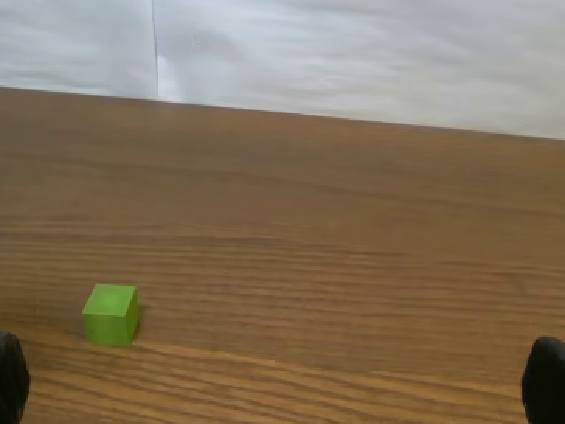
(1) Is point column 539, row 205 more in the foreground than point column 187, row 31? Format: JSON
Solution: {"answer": true}
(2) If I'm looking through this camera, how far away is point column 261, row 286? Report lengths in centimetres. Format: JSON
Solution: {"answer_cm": 37.2}
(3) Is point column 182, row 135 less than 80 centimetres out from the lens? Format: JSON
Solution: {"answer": true}
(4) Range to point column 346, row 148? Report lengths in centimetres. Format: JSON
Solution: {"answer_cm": 56.6}
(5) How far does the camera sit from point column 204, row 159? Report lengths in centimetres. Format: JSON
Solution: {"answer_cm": 52.7}
